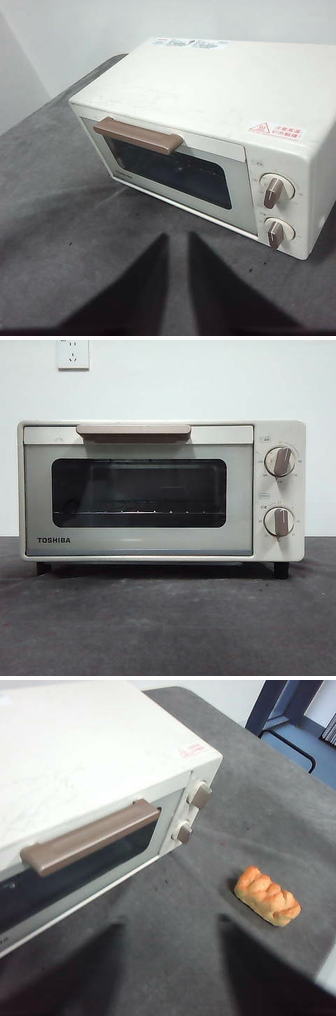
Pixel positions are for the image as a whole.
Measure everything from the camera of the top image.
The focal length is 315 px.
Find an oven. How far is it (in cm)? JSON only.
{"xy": [227, 134], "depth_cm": 32.5}
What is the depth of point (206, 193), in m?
0.432
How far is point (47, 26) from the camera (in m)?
1.201
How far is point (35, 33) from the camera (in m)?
1.266
